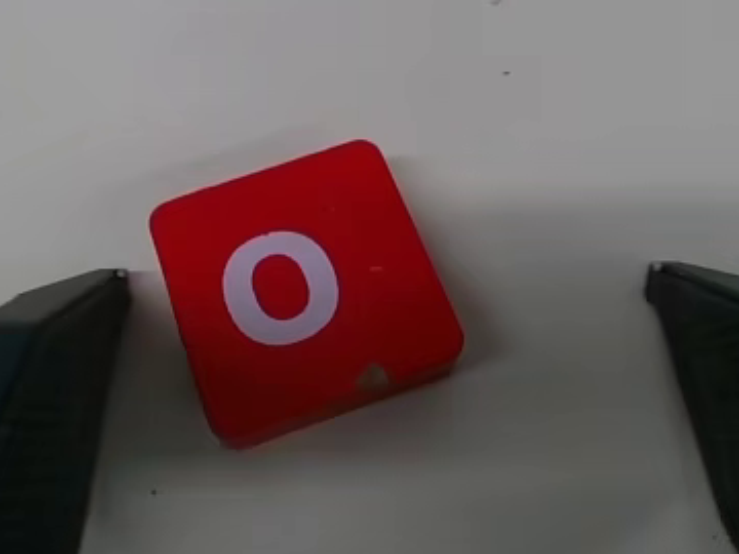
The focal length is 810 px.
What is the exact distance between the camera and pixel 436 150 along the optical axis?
11.2 cm

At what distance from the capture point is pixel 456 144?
0.113 metres

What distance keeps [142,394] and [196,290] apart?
0.057 ft

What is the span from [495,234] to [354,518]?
0.040m

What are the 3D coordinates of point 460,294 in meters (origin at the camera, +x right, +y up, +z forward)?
(0.011, -0.002, 0.106)

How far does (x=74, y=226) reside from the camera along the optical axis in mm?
106

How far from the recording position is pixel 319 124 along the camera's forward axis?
113 millimetres

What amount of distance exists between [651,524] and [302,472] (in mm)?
40

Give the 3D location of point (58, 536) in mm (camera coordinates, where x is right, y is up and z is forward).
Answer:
(-29, -24, 75)

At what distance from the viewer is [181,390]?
0.331 feet

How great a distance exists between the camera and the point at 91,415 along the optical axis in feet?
0.262

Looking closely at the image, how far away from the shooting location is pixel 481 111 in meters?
0.114

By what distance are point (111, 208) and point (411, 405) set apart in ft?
0.156

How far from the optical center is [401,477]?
0.097 meters

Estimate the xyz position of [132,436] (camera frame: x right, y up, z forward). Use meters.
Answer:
(-0.029, -0.019, 0.098)

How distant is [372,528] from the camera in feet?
0.311

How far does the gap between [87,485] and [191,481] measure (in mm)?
19

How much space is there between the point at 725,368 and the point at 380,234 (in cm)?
3.9
